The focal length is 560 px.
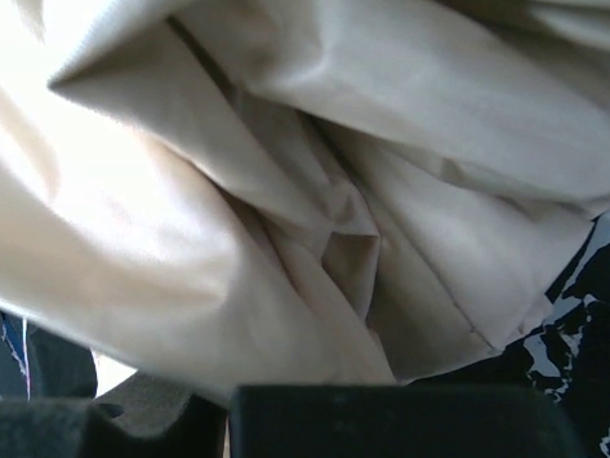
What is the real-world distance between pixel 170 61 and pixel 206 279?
0.096ft

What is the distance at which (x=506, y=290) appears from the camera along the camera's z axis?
3.61 inches

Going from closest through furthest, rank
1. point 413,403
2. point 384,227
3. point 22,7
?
point 413,403 < point 22,7 < point 384,227

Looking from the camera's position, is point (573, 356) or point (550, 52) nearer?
point (550, 52)

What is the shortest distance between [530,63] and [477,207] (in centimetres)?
2.3

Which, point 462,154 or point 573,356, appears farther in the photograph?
point 573,356

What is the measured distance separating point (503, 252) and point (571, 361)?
0.026 m

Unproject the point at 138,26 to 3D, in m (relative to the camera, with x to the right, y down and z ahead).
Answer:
(-0.020, -0.024, 0.065)

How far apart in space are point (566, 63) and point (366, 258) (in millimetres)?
39

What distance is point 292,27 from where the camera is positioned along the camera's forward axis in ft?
0.234

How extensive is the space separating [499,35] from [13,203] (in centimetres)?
7.2

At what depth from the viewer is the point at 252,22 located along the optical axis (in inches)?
2.83

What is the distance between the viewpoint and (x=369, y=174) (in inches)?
3.55

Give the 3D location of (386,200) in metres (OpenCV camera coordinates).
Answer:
(0.013, -0.004, 0.091)

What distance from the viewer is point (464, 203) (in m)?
0.088

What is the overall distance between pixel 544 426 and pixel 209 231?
0.052 metres

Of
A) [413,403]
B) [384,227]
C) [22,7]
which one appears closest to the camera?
[413,403]

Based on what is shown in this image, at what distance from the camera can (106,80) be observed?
0.068m

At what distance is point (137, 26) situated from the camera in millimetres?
65

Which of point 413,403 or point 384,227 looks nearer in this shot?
point 413,403

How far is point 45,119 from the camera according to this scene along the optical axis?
3.10 inches

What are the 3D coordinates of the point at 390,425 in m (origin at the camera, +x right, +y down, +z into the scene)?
(0.005, 0.011, 0.033)

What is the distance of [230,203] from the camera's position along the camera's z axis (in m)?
0.081
